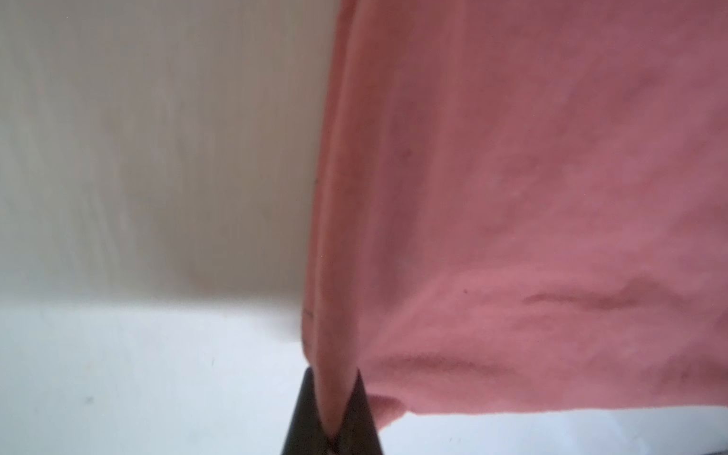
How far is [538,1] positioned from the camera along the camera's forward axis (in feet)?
0.22

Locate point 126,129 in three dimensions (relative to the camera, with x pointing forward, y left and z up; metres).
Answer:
(0.067, 0.054, 0.021)

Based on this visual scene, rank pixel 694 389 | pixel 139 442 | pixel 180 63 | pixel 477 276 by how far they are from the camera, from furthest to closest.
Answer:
pixel 694 389, pixel 139 442, pixel 477 276, pixel 180 63

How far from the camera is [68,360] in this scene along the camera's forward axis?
0.10 metres

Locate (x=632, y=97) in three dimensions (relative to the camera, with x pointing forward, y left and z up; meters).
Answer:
(0.082, -0.064, 0.030)

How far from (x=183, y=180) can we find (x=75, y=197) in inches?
1.01

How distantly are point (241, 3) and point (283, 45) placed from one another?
1.1 centimetres

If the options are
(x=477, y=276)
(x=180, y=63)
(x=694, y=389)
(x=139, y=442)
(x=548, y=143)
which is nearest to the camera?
(x=180, y=63)

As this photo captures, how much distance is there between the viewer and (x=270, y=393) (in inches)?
5.15

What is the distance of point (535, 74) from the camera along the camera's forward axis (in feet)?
0.24

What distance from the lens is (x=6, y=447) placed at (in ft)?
0.35

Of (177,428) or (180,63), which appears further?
(177,428)

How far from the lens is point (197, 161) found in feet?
0.25

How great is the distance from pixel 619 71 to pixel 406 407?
0.12 meters

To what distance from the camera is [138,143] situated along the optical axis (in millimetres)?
69

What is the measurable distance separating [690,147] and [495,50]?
2.61 inches

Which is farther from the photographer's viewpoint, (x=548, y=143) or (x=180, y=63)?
(x=548, y=143)

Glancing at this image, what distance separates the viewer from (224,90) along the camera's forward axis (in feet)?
0.22

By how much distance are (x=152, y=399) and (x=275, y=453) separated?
6.7 cm

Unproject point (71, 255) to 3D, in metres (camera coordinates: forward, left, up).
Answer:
(0.079, 0.079, -0.007)

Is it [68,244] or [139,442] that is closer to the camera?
[68,244]

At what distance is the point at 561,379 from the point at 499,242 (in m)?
0.08

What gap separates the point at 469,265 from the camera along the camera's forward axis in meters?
0.10
